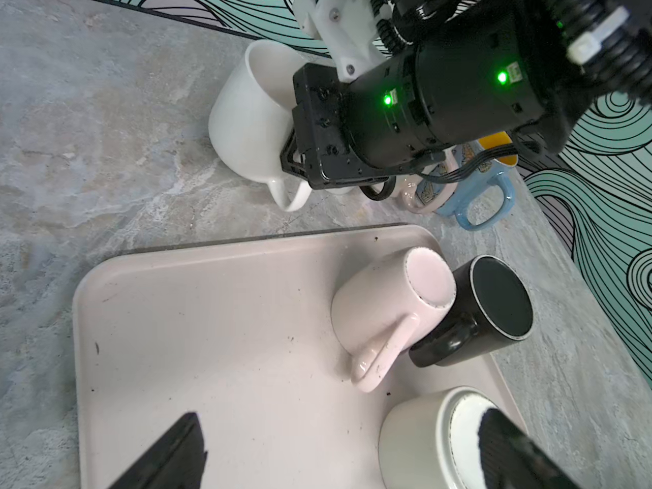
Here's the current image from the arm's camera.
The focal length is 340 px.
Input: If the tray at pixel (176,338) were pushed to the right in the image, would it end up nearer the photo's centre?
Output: yes
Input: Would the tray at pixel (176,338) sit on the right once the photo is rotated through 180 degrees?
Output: yes
